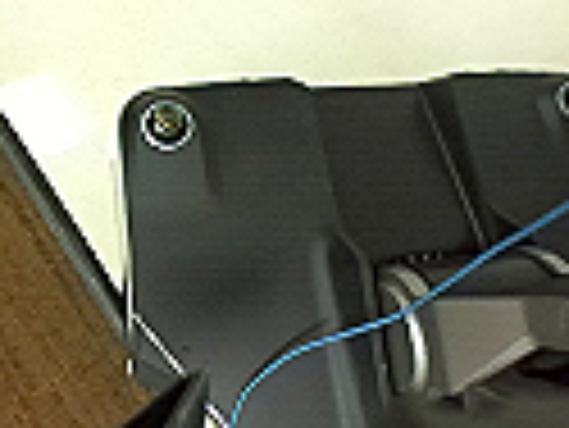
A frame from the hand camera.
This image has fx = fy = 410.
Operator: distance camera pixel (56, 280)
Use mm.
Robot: 640mm, roughly.
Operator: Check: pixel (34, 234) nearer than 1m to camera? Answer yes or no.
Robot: Yes.
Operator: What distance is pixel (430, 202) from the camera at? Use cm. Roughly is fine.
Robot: Maybe 53cm.
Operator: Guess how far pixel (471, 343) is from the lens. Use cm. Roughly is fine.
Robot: 31cm from the camera.
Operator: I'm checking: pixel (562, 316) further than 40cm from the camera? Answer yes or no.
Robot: No.
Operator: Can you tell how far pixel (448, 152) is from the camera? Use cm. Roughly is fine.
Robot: Its depth is about 55cm.
